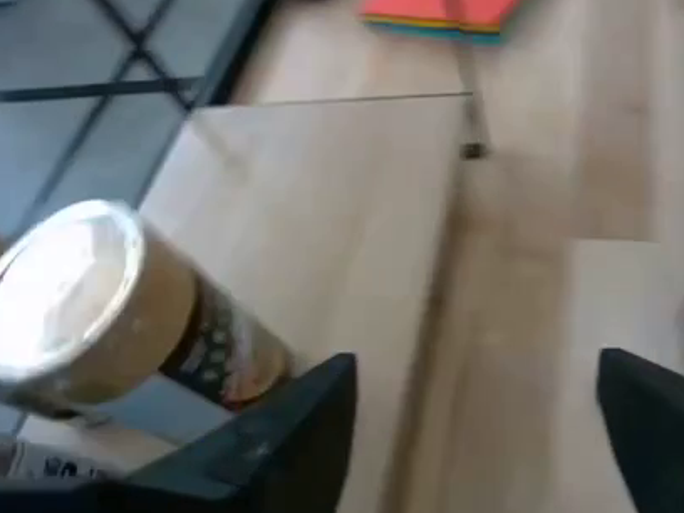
[request] Rotate the picture 90 degrees clockwise: which edge, top or bottom, is the tan lid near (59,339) now closer to?
a) top
b) bottom
[reply] a
[request] The tan lid would end up on which side, left or right, if the picture were turned through 360°?
a) left
b) right
[reply] a
[request] Swiping the tan-lidded jar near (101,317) toward the gripper: right or left, from the camera's view?
a) left
b) right
[reply] b
